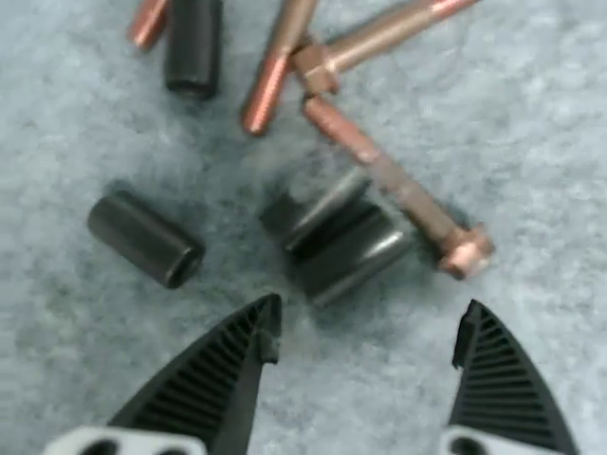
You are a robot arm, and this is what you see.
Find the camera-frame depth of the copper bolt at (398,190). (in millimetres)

138

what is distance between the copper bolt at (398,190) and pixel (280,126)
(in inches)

1.8

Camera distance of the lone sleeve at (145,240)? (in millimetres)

134

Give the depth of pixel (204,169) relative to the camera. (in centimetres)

14.7

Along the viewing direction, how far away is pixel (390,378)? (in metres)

0.135

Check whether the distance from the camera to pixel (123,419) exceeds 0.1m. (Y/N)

N

